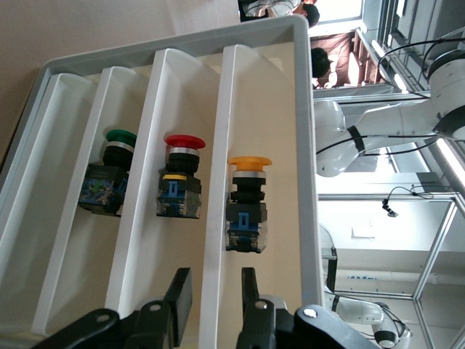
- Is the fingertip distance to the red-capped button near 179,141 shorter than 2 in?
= no
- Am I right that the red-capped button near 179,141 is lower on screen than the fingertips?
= no
